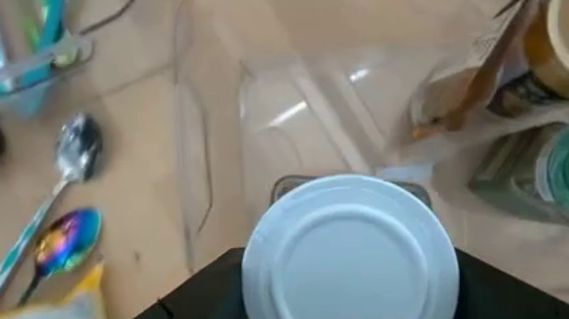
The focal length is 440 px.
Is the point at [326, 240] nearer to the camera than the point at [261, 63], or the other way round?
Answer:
the point at [326, 240]
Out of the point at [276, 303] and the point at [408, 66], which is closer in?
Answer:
the point at [276, 303]
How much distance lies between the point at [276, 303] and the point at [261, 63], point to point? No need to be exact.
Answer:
roughly 10 inches
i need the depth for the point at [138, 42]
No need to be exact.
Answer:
roughly 13 inches
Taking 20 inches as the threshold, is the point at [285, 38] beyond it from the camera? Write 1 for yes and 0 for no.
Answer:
0
